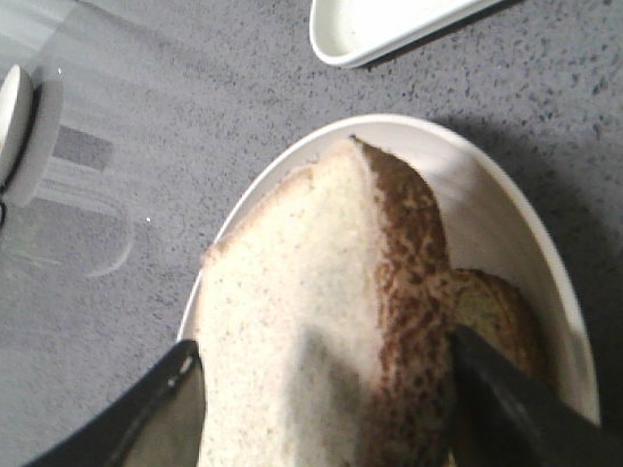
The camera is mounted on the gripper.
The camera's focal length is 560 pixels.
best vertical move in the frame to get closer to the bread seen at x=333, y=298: up
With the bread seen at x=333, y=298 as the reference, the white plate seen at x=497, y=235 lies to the right in the picture.
